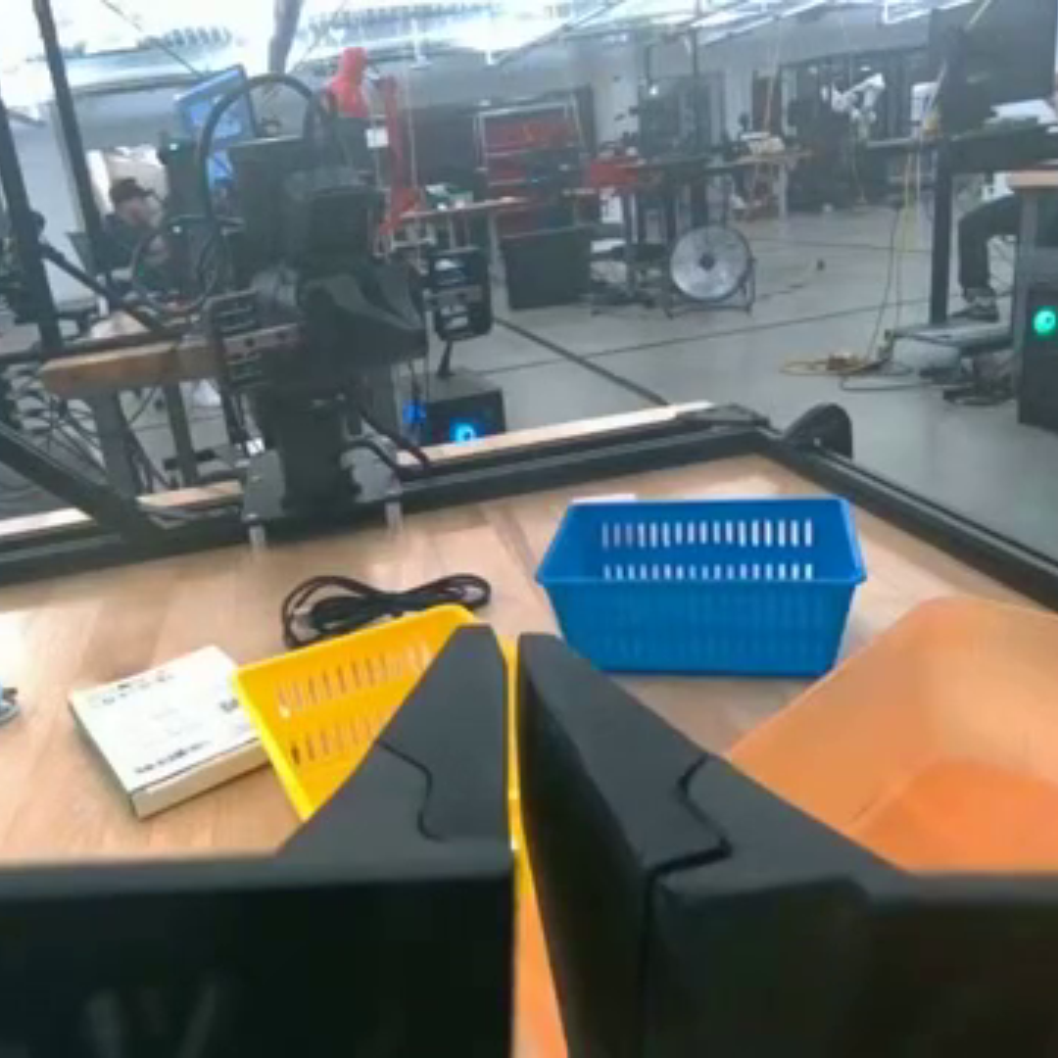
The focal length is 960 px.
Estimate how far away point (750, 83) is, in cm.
440.7
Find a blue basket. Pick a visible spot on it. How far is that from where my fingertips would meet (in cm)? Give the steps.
Where the fingertips would meet: at (540, 696), depth ≈ 10.9 cm
Blue basket: at (700, 586), depth ≈ 44.6 cm
Forward = object depth - fingertip depth = 44.6 - 10.9 = 33.7 cm
Right of the fingertips ≈ 10.7 cm
Down from the fingertips ≈ 0.6 cm
Straight-line distance = √(forward² + right² + down²) = √(33.7² + 10.7² + 0.6²) = 35.4 cm
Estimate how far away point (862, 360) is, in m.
4.02
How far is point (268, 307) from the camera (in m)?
0.56
